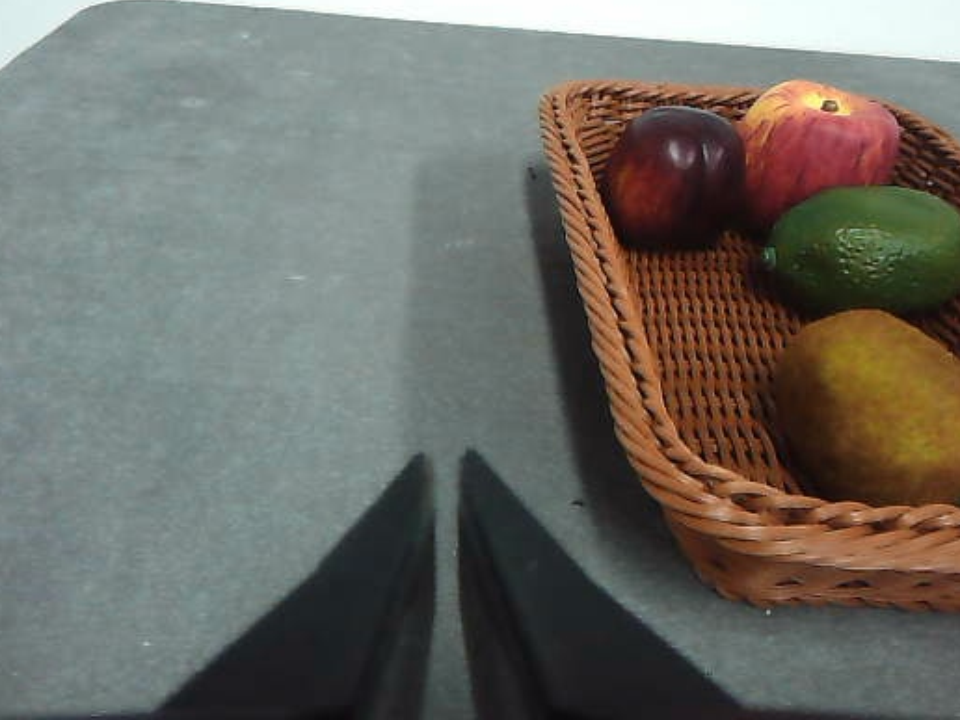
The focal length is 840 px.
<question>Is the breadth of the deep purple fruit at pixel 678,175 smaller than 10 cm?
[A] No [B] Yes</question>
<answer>[B] Yes</answer>
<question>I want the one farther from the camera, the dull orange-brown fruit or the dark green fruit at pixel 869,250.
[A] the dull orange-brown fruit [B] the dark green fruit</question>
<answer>[B] the dark green fruit</answer>
